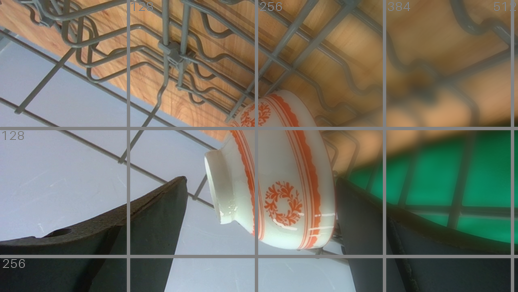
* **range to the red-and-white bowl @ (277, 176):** 14 centimetres
